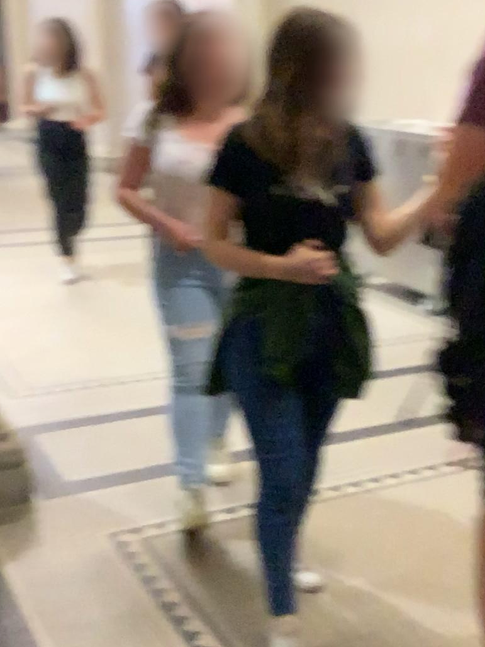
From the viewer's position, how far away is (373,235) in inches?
94.8

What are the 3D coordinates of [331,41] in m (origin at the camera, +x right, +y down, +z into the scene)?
(0.19, -0.61, 2.23)

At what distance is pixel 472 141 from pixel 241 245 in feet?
2.69

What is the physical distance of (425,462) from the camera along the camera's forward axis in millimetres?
3652

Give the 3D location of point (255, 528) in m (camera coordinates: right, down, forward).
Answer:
(0.03, 0.50, 2.49)

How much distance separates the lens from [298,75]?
222 cm

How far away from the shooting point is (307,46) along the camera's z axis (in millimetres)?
2207

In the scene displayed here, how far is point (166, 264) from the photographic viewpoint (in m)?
3.27

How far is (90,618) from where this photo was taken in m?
2.68

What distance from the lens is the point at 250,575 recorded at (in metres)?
2.86

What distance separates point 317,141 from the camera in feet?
7.62

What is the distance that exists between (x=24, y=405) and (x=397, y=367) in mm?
1729

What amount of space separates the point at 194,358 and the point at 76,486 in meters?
0.69

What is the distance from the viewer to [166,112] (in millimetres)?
3105

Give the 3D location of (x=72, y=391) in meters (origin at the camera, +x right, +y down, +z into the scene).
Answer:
(-0.72, 0.29, 4.36)
